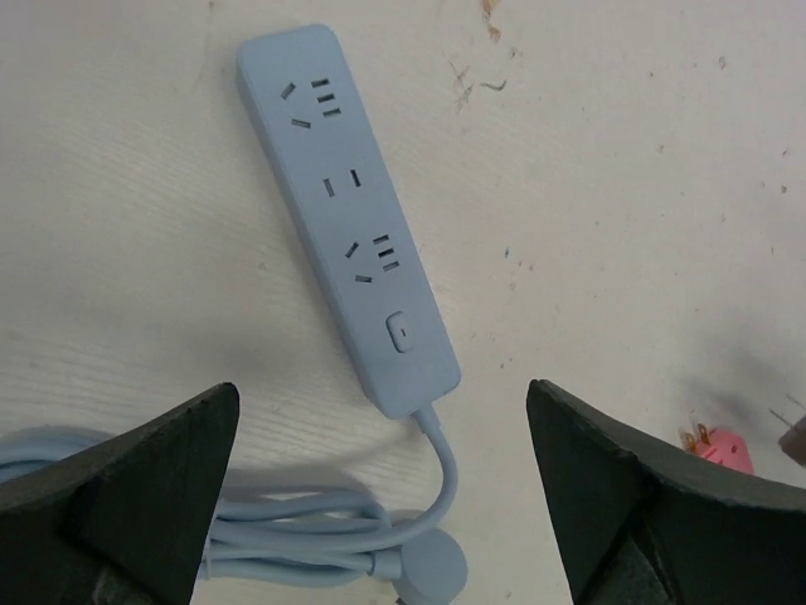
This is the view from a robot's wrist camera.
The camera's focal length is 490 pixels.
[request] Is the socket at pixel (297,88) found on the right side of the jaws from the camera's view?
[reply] No
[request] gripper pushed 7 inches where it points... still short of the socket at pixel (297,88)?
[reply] No
